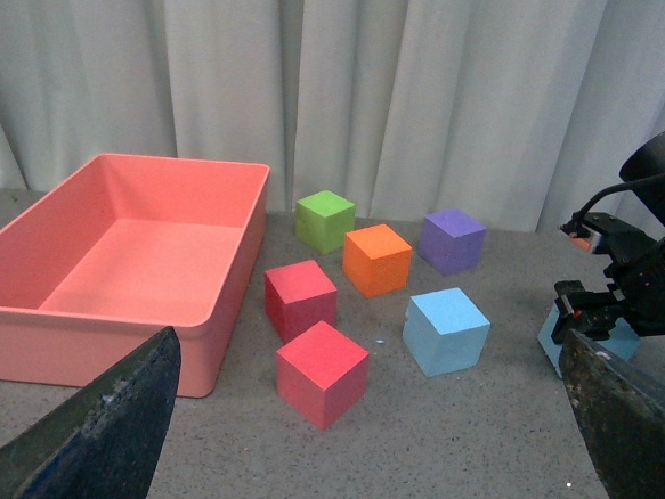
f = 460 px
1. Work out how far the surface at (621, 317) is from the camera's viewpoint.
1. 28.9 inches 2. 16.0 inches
2
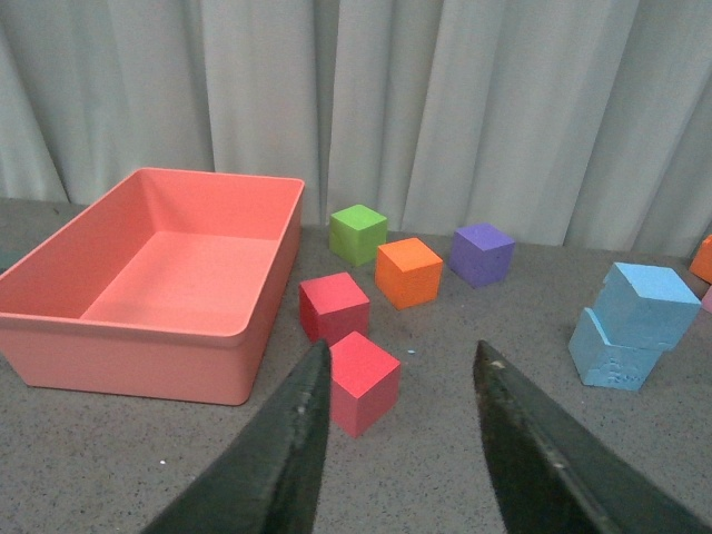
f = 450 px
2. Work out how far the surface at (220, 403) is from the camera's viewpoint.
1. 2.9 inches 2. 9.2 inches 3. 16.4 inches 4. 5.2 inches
3
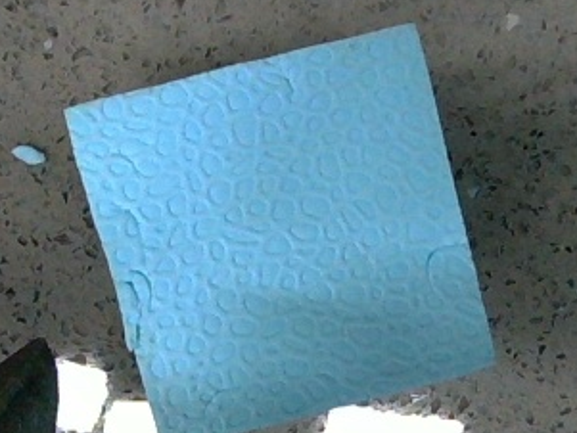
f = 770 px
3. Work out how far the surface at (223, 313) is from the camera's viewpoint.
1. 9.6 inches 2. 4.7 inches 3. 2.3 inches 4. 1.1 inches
2
